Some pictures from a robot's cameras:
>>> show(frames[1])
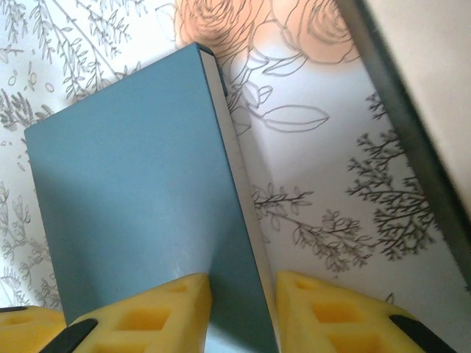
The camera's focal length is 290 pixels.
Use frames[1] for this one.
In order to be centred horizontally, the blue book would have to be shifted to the right.
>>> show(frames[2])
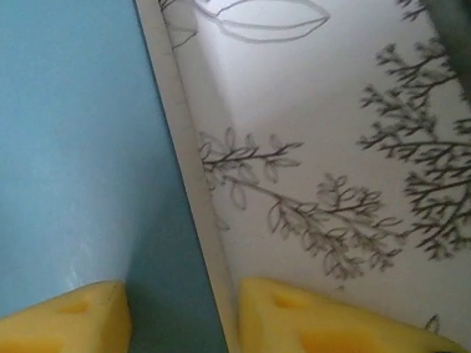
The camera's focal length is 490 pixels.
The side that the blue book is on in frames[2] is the left.
